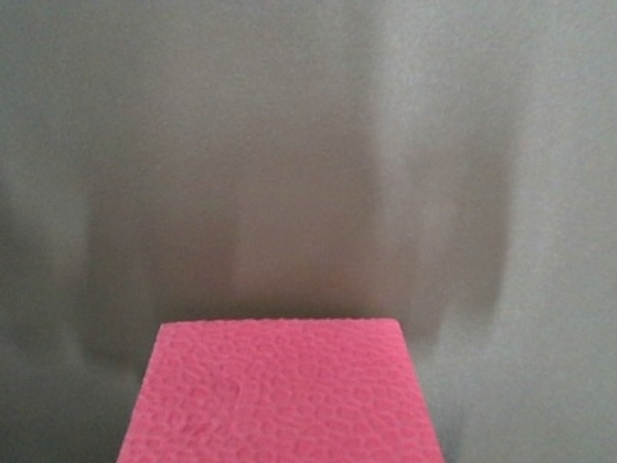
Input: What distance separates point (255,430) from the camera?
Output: Approx. 11.7 cm
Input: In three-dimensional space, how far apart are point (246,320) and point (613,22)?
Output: Approx. 11.0 cm
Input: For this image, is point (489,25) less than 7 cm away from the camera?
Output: Nope
